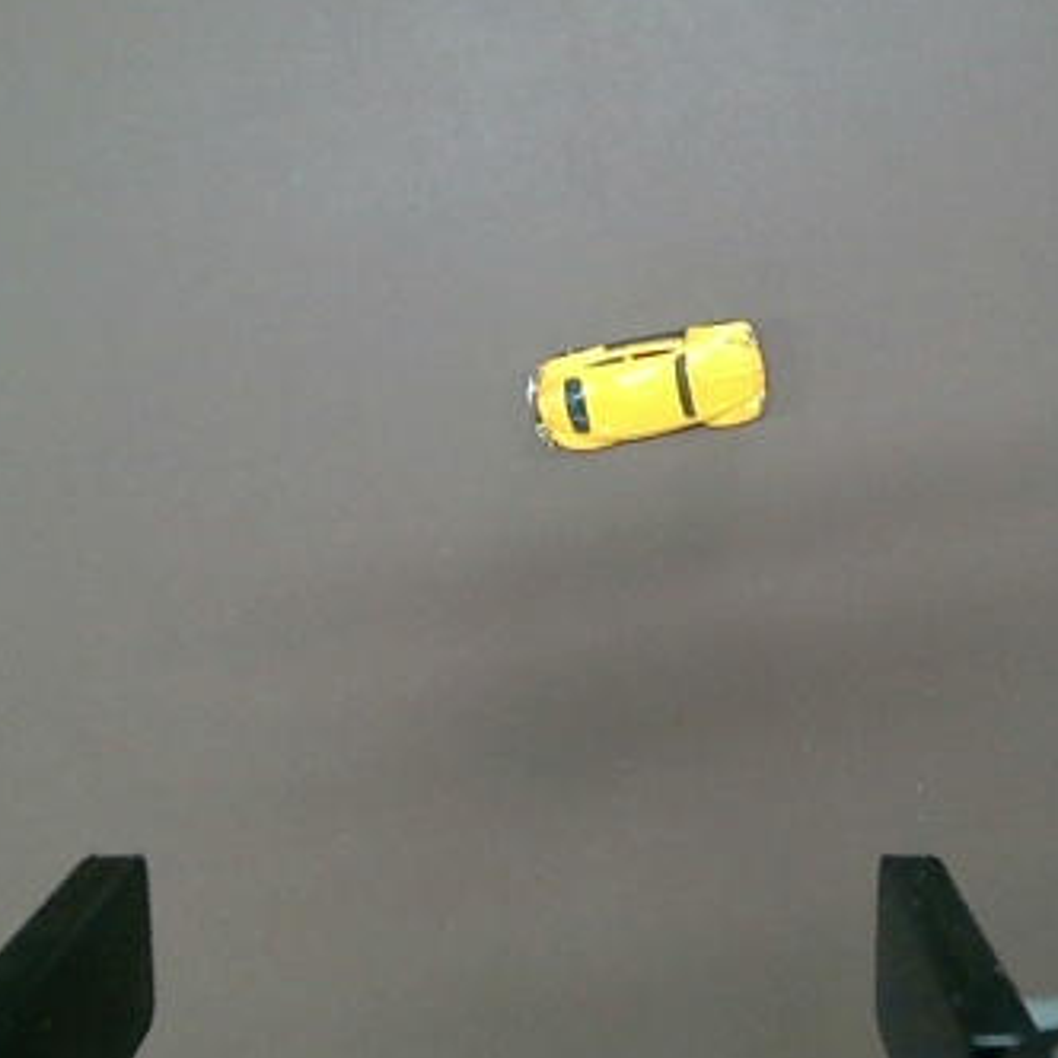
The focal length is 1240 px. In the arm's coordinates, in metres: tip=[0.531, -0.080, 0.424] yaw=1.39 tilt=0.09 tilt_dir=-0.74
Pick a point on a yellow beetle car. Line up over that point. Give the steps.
Yellow beetle car: at (645, 387)
Going straight down, the gripper lands at: (617, 401)
Offset right in the picture ≈ 0.013 m
Offset up in the picture ≈ 0.005 m
Picture right, in the arm's axes = (cos(yaw), sin(yaw)) = (cos(1.39), sin(1.39)) = (0.180, 0.984)
Picture up, in the arm's axes = (-sin(yaw), cos(yaw)) = (-0.984, 0.180)
Move = offset right · picture right + offset up · picture up = 0.013 · (0.180, 0.984) + 0.005 · (-0.984, 0.180) = (-0.003, 0.014) m
Target = tip + move = (0.531, -0.080) + (-0.003, 0.014) = (0.528, -0.066) m
Length of the move = √((-0.003)² + 0.014²) = 0.014 m
Lined up before the move (within 0.02 m)? 0.014 < 0.02, so yes
